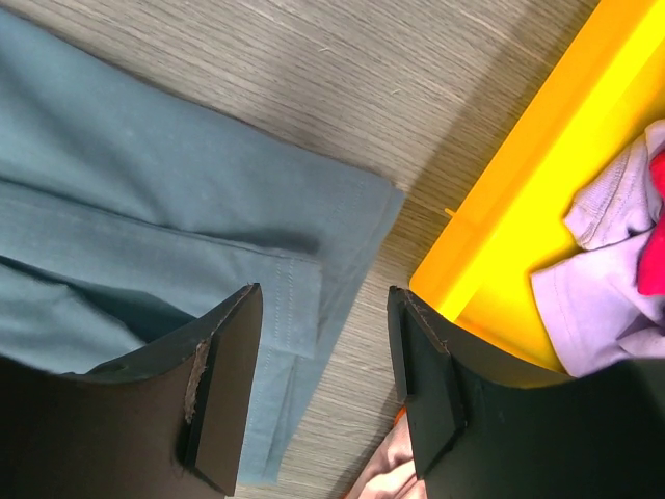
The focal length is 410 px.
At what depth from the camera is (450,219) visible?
0.738 feet

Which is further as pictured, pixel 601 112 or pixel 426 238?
pixel 426 238

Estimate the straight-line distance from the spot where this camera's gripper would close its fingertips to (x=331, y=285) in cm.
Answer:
7.8

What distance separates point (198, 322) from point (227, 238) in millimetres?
111

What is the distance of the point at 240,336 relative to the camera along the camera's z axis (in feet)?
0.377

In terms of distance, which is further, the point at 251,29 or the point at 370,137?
the point at 370,137

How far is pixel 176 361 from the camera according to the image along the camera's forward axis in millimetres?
79

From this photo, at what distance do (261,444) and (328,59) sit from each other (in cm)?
22.6

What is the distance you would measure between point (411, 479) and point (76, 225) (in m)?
0.235

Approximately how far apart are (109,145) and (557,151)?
194 mm

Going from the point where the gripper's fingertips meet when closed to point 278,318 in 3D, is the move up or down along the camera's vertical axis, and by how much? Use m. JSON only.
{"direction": "down", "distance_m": 0.021}

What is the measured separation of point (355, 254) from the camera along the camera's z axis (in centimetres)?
22.3

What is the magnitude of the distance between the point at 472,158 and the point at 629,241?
4.05 inches

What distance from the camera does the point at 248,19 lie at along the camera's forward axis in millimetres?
180

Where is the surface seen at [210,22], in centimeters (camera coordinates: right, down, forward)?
(-5.5, -10.0, 17.9)

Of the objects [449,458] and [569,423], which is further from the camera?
[449,458]

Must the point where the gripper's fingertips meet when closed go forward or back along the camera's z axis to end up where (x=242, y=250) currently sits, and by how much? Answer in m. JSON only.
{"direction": "forward", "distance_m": 0.064}

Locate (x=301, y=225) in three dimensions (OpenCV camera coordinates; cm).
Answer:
(-1.7, -1.3, 21.4)

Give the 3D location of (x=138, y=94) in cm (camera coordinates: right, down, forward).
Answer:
(-8.9, -7.0, 18.3)

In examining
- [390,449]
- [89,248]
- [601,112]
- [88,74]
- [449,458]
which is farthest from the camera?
[390,449]

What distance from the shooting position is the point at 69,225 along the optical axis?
196 mm

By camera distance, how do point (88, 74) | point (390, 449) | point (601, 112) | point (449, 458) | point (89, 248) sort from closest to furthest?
1. point (449, 458)
2. point (601, 112)
3. point (88, 74)
4. point (89, 248)
5. point (390, 449)

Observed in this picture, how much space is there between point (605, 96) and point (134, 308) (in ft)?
0.763

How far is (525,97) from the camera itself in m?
0.209

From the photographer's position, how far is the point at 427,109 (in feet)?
0.669

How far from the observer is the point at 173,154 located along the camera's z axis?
0.193 metres

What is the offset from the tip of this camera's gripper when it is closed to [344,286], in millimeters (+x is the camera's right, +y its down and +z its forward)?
(9, 3, 79)
